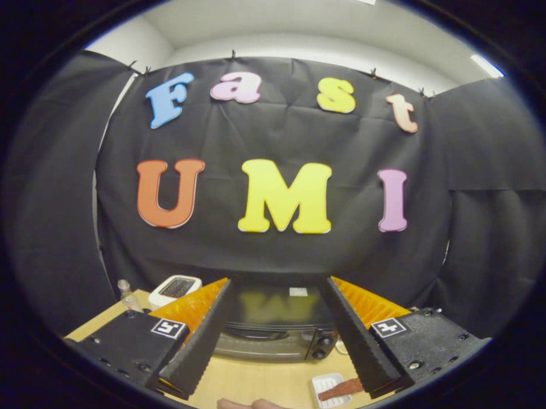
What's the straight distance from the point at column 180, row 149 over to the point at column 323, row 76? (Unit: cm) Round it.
Approximately 84 centimetres.
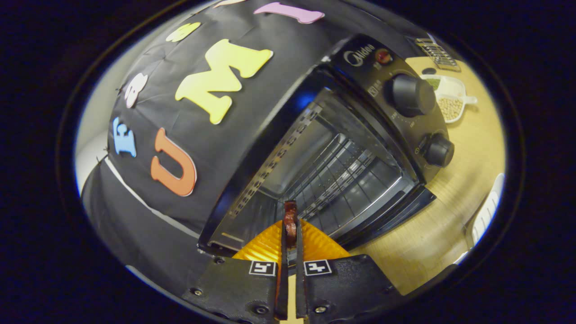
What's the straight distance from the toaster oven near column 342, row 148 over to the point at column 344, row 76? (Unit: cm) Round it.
Approximately 24 centimetres.
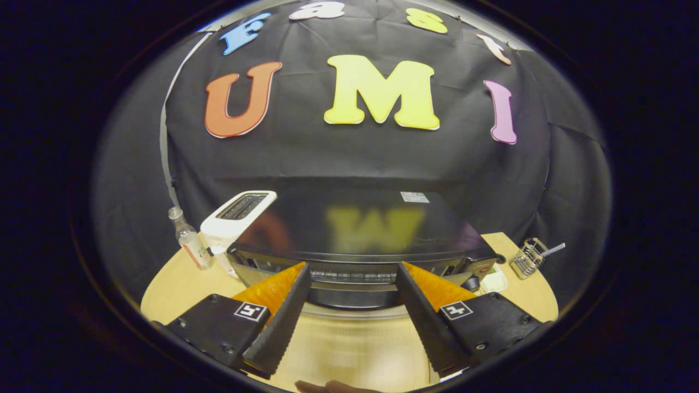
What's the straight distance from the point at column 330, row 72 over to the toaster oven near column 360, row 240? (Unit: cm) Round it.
Approximately 56 centimetres.
